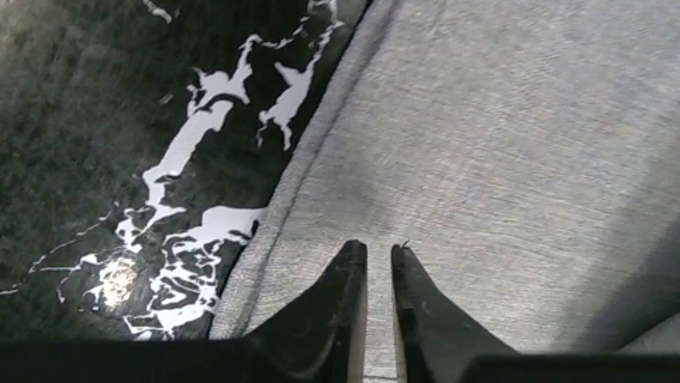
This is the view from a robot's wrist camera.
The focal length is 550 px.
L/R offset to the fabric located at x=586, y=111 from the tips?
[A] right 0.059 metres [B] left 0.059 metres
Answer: [A] right 0.059 metres
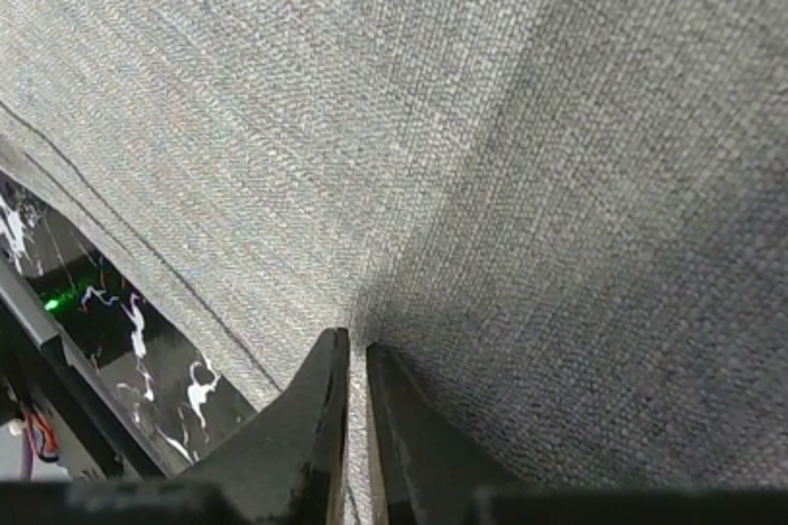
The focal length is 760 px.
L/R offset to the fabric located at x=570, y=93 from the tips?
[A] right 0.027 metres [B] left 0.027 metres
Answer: [A] right 0.027 metres
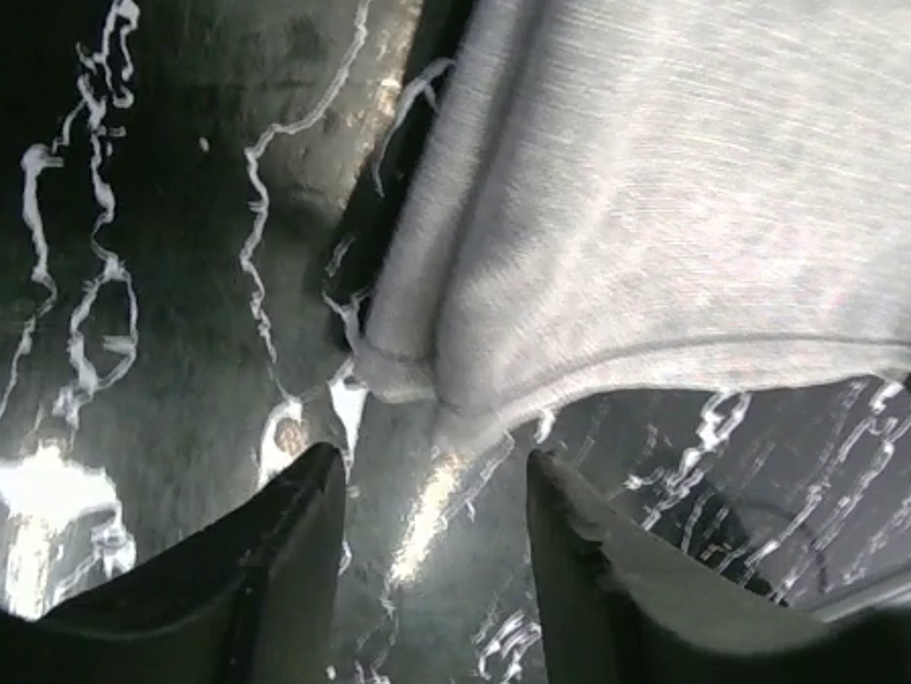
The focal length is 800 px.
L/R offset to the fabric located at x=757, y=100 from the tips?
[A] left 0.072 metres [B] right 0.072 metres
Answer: [B] right 0.072 metres
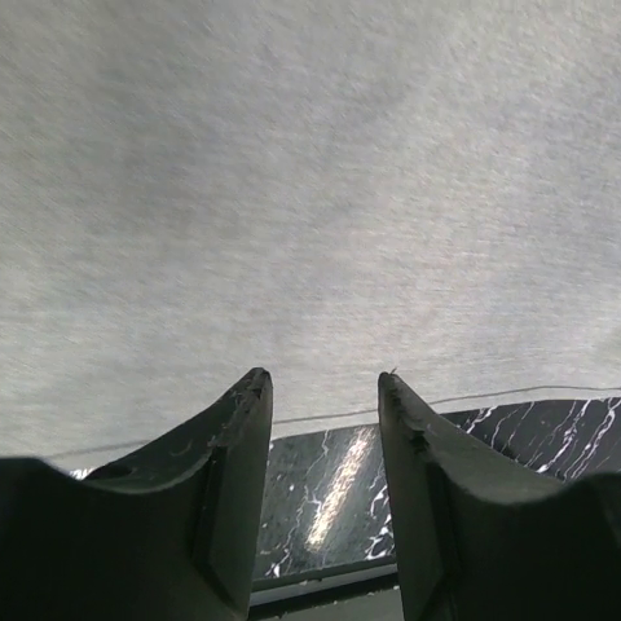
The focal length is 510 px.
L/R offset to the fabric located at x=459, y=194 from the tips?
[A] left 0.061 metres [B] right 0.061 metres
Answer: [B] right 0.061 metres
